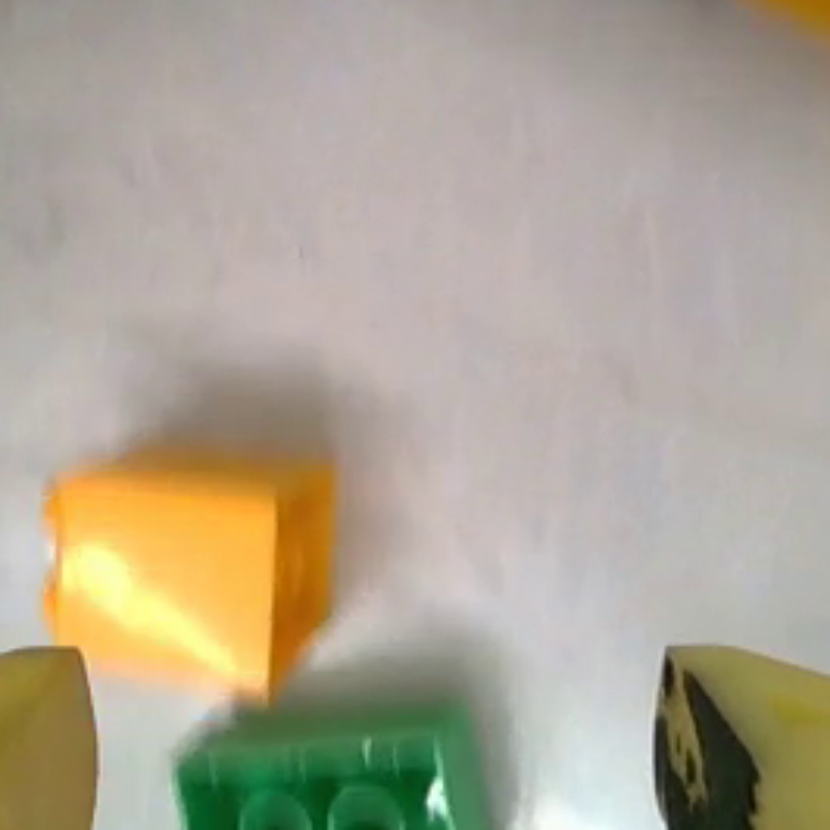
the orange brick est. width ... 48 millimetres
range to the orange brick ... 196 millimetres
